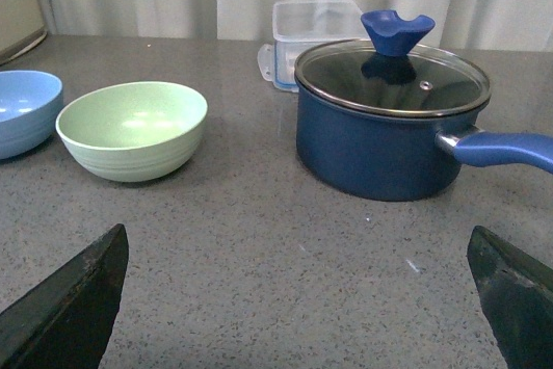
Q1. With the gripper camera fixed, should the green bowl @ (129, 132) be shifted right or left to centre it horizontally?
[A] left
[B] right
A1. [B] right

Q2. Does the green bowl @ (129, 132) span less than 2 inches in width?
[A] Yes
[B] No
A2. [B] No

